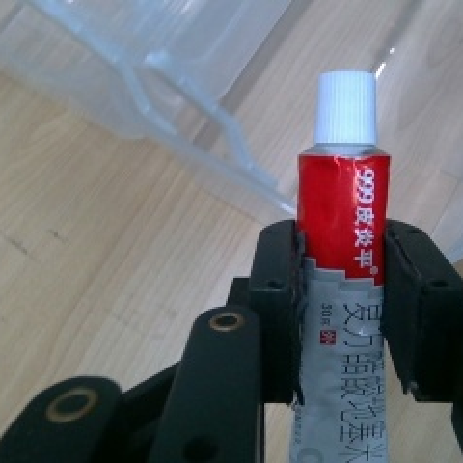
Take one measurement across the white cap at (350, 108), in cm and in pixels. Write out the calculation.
Physical size ≈ 1.4 cm
Edges: (317, 108), (375, 108)
Size in the image = 375 - 317 = 58 px
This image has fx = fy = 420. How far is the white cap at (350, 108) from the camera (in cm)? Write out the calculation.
Depth = focal length * physical size / size in the image = 420 * 1.4 / 58 = 10.1 cm
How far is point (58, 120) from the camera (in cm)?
30.6
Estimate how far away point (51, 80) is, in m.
0.31
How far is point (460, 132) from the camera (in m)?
0.29
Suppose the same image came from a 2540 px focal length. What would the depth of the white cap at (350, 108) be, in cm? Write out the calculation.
Depth = focal length * physical size / size in the image = 2540 * 1.4 / 58 = 61.3 cm
